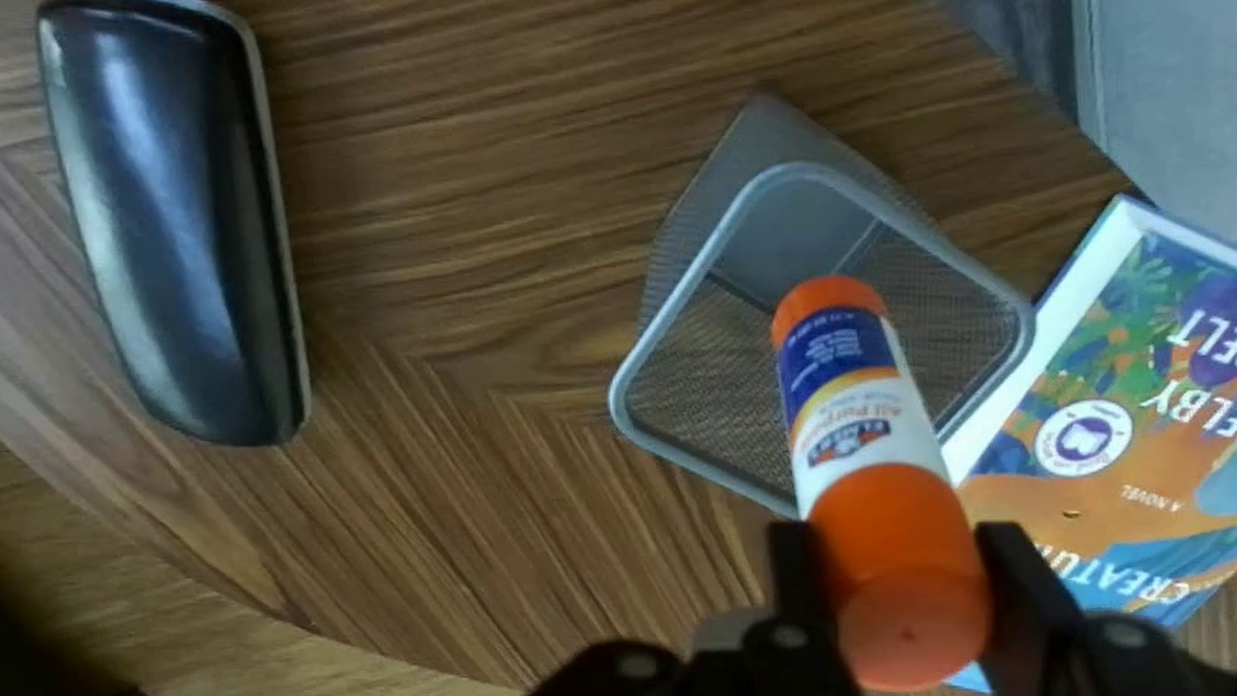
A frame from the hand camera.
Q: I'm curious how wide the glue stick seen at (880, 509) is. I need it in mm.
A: 25 millimetres
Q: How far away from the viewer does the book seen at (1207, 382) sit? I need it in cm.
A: 40.0 centimetres
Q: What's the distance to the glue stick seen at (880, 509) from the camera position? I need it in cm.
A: 16.3 centimetres
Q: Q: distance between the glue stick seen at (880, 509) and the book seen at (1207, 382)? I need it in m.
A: 0.292 metres
